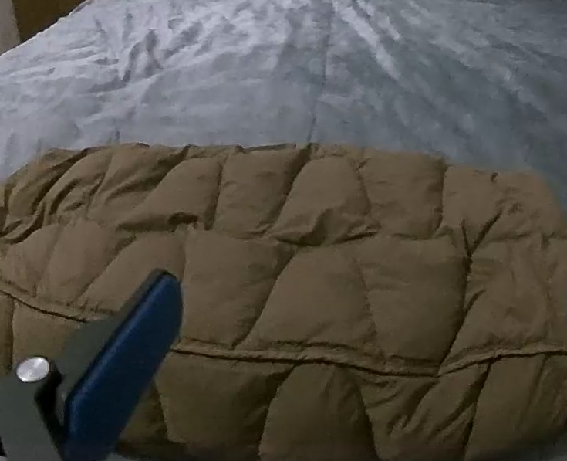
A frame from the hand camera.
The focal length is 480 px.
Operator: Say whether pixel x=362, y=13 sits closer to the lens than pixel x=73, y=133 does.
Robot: No
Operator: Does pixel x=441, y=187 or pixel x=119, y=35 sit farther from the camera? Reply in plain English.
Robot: Pixel x=119, y=35 is further.
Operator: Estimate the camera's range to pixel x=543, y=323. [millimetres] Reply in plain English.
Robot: It's about 264 mm away.
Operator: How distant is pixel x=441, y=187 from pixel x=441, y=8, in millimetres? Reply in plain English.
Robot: 942 mm or so.
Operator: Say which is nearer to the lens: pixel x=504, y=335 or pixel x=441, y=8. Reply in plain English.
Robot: That's pixel x=504, y=335.
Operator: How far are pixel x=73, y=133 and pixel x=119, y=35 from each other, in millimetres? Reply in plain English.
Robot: Straight line: 506 mm.
